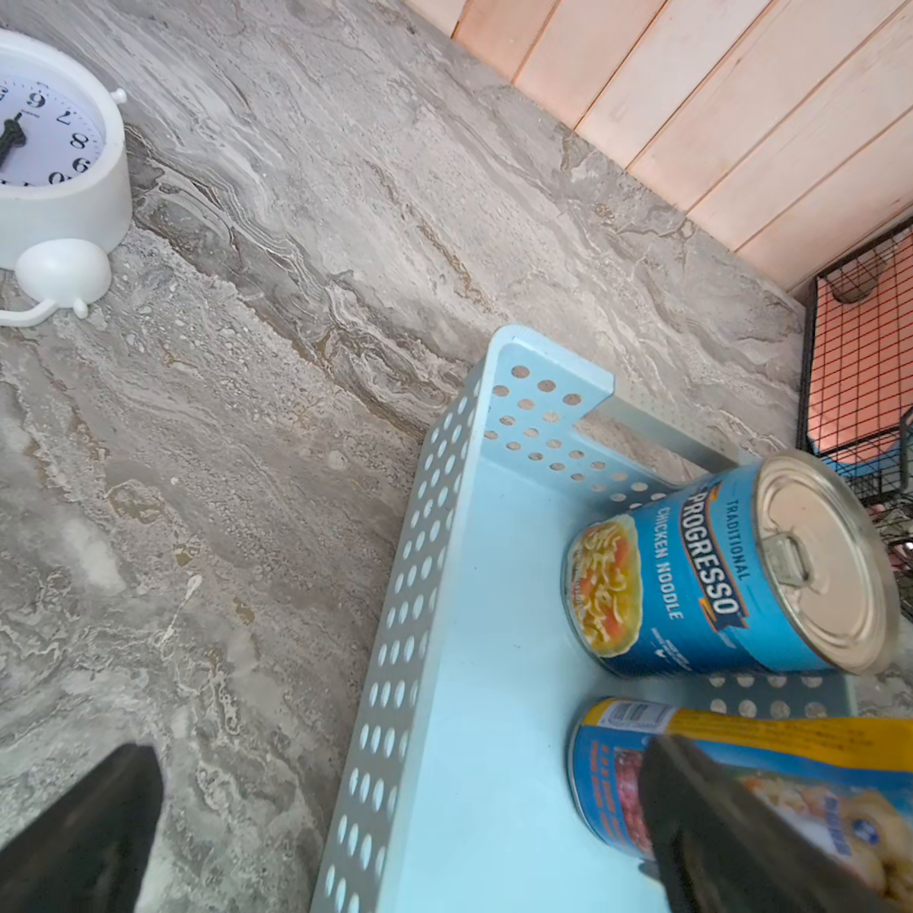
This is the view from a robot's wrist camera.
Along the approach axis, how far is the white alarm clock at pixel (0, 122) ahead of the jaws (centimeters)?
19.3
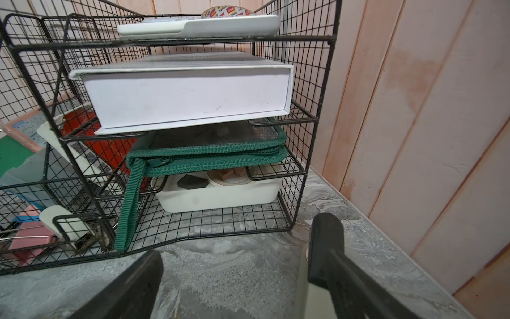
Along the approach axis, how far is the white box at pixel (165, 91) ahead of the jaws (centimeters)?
8.9
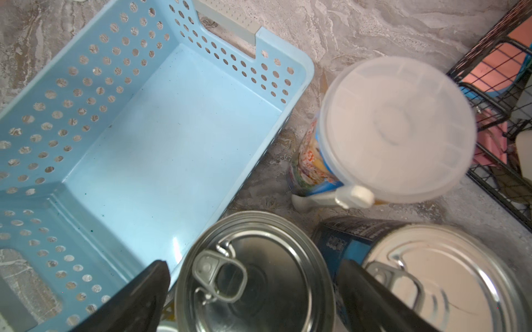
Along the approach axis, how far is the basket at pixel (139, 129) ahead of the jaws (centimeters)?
17.4
